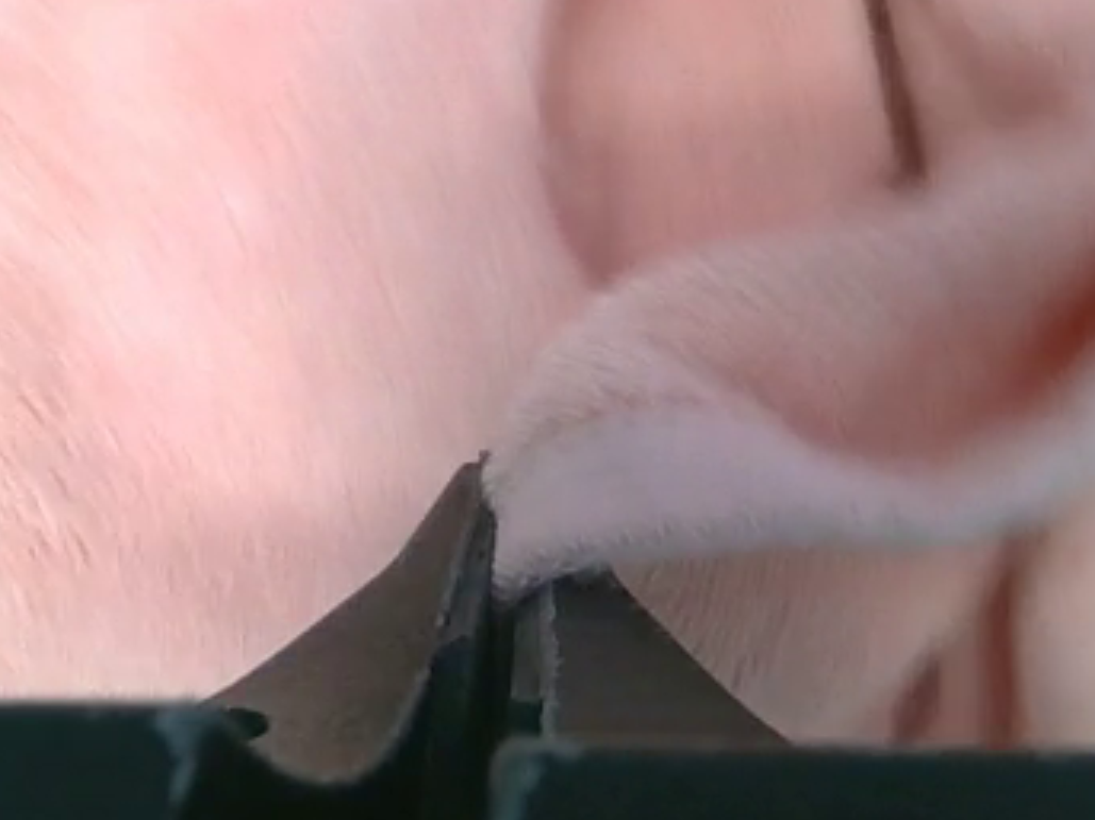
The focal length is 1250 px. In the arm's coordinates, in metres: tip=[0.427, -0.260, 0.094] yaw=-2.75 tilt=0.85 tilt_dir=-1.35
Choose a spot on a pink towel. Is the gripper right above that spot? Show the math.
Pink towel: at (774, 55)
Going straight down, the gripper lands at: (478, 445)
Error right in the image: about 0.051 m
Error up in the image: about 0.066 m
Image right, in the arm's axes = (cos(yaw), sin(yaw)) = (cos(-2.75), sin(-2.75)) = (-0.924, -0.382)
Image up, in the arm's axes = (-sin(yaw), cos(yaw)) = (0.382, -0.924)
Move = error right * image right + error up * image up = 0.051 * (-0.924, -0.382) + 0.066 * (0.382, -0.924) = (-0.022, -0.080) m
New position = tip + move = (0.427, -0.260) + (-0.022, -0.080) = (0.405, -0.340) m
Distance to move = sqrt((-0.022)^2 + (-0.080)^2) = 0.083 m
Lined up (within 0.02 m)? 0.083 >= 0.02, so no
